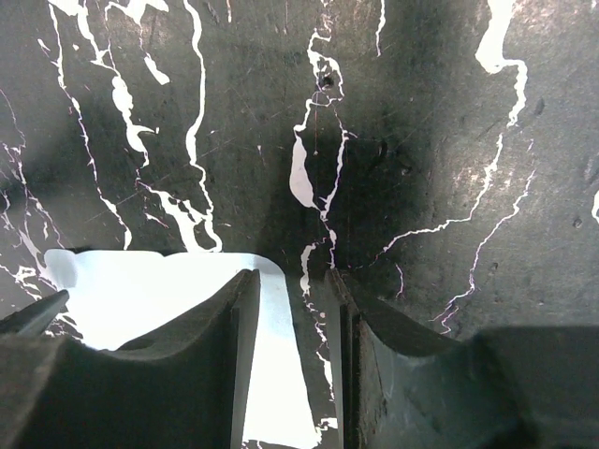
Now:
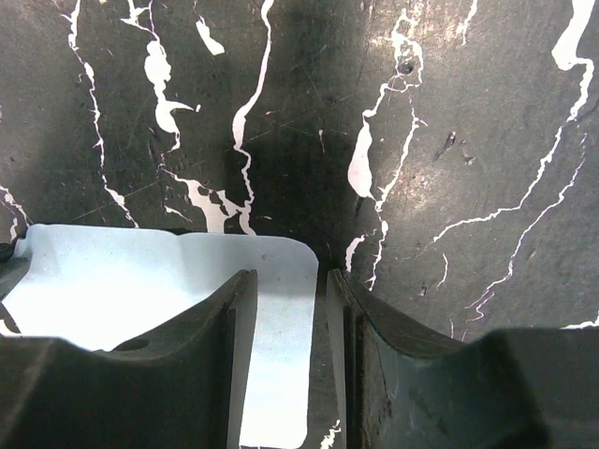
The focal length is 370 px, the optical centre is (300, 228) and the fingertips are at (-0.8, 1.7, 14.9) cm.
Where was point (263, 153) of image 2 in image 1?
[214, 168]
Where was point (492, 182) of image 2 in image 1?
[435, 193]
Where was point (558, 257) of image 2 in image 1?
[524, 273]
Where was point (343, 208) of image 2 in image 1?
[290, 217]
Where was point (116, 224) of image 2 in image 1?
[113, 228]
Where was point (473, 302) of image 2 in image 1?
[436, 315]
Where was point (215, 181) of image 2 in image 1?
[180, 192]
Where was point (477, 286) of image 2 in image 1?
[439, 299]
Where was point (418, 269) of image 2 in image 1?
[373, 279]
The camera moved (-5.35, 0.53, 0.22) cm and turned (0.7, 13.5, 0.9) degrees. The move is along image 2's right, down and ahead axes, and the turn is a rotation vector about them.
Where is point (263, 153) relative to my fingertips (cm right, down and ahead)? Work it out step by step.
Match in image 1: (214, 168)
Lens distortion: small
Corrected for the turn = (214, 168) rotated by (-0.7, -13.5, -0.9) degrees = (114, 170)
Disparity in x = 114 - 263 = -149 px
Pixels from centre = 114 - 300 = -186 px
Depth = (focal length * move right - pixels from centre * move ahead) / disparity = (370 * (-5.35) - (-186) * 0.22) / (-149) = (-1979.5 - (-40.92)) / (-149) = -1938.58 / (-149) = 13.0 cm
Right of the camera = (x - centre x) * depth / focal length = (263 - 300) * 13.0 / 370 = -1.3 cm
Down from the camera = (y - centre y) * depth / focal length = (153 - 228) * 13.0 / 370 = -2.6 cm
Offset = (right, down, depth) - fingertips = (-1.3, -2.6, 13.0) - (-0.8, 1.7, 14.9) = (-0.5, -4.3, -1.9) cm
Between the fingers? no
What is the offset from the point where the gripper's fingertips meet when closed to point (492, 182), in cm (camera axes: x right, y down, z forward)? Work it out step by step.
Match in image 1: (435, 193)
Lens distortion: small
Corrected for the turn = (435, 193) rotated by (-0.7, -13.5, -0.9) degrees = (342, 198)
Disparity in x = 342 - 492 = -150 px
Pixels from centre = 342 - 300 = 42 px
Depth = (focal length * move right - pixels from centre * move ahead) / disparity = (370 * (-5.35) - 42 * 0.22) / (-150) = (-1979.5 - 9.24) / (-150) = -1988.74 / (-150) = 13.3 cm
Right of the camera = (x - centre x) * depth / focal length = (492 - 300) * 13.3 / 370 = 6.9 cm
Down from the camera = (y - centre y) * depth / focal length = (182 - 228) * 13.3 / 370 = -1.7 cm
Offset = (right, down, depth) - fingertips = (6.9, -1.7, 13.3) - (-0.8, 1.7, 14.9) = (7.7, -3.4, -1.6) cm
Between the fingers? no
